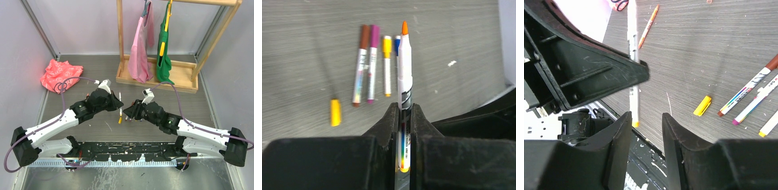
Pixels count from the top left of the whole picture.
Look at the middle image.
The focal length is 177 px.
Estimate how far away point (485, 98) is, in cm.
56.1
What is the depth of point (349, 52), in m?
0.295
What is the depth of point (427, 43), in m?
0.400
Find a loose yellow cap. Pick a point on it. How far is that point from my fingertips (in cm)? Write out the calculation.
Where the fingertips would meet: pixel (403, 107), depth: about 14.9 cm
Loose yellow cap: pixel (335, 112), depth: about 27.8 cm
Ahead = object depth - fingertip depth = 27.8 - 14.9 = 12.9 cm
Right of the fingertips: about -10.9 cm
Down from the fingertips: about 2.2 cm
Total distance = sqrt(ahead^2 + right^2 + down^2) = sqrt(12.9^2 + (-10.9)^2 + 2.2^2) = 17.0 cm
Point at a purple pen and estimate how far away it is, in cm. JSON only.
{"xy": [371, 61], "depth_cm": 31.1}
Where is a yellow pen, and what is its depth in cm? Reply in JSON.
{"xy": [387, 64], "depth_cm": 33.1}
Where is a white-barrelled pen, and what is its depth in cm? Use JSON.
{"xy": [404, 69], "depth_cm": 11.1}
